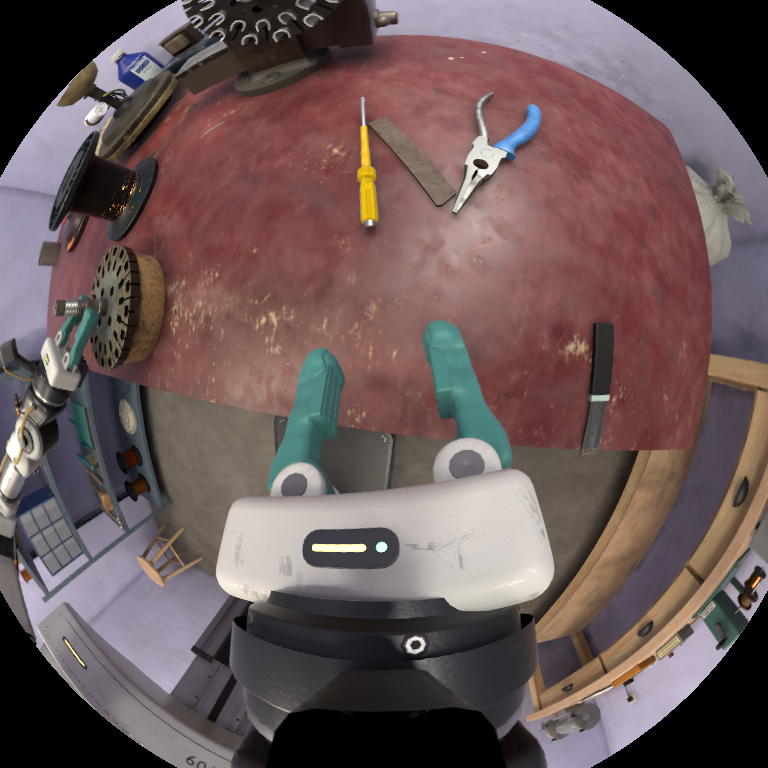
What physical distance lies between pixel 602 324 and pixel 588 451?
126 mm

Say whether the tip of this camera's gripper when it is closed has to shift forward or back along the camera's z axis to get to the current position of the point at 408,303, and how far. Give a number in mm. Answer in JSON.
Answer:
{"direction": "forward", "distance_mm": 85}

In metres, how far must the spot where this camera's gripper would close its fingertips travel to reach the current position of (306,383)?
0.04

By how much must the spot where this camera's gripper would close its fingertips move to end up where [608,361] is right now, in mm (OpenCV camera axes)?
(213, -8, 62)

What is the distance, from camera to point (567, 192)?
16.5cm

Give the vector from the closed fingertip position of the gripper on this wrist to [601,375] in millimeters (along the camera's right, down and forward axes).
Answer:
(205, 6, 65)

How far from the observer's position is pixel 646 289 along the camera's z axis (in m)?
0.17

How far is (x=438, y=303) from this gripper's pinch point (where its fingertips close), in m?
0.11

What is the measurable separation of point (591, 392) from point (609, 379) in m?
0.03

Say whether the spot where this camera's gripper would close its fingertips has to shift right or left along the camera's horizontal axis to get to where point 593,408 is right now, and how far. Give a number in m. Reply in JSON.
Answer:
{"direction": "right", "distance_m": 0.203}

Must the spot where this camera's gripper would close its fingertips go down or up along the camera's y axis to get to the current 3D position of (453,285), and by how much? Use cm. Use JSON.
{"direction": "up", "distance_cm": 6.7}

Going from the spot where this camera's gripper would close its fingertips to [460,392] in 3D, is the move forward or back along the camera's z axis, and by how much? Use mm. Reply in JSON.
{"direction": "back", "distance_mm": 39}

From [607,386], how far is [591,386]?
20mm

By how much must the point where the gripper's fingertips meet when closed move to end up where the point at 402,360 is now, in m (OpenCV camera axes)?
(0.016, -0.006, 0.093)

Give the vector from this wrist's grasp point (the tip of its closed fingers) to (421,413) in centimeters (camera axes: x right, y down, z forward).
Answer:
(3.3, 3.9, 10.0)

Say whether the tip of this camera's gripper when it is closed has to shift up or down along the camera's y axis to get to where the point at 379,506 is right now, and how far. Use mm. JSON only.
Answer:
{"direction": "down", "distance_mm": 37}

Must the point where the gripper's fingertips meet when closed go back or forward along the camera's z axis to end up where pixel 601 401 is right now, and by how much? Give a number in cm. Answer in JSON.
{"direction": "forward", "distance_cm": 7.1}

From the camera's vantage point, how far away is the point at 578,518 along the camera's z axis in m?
1.00

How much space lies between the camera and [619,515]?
30.07 inches

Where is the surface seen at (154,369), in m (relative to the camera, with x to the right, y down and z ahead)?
(-0.304, -0.019, 0.255)
